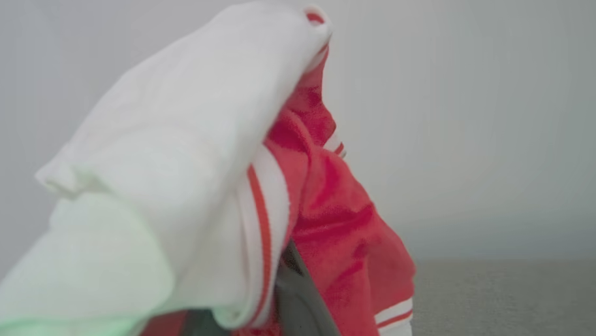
(1) Estimate, in the real 3D scene, the distance from point (395,89) to the pale wall at (491,84). Give it in centimeters. Roughly is fine. Digits only.
Solution: 10
(2) If you measured straight from point (568,282) to point (552,64) with a ruler, what would you get in centimeters? Roughly is fine. Digits only.
Solution: 26
(3) Length of the straight line joining point (484,153) and point (459,148) in centimeters? Roughly is fine. Digits only.
Solution: 3
(4) What depth would a depth sensor at the camera report for the pale wall at (491,84) in centimeters? Roughly is fine. Digits only.
Solution: 40
(5) Depth estimate for point (563,96), please. Give it in centimeters. Roughly is fine. Digits only.
Solution: 40
(6) Depth reading at point (459,148) in centimeters? Roughly is fine. Digits only.
Solution: 45
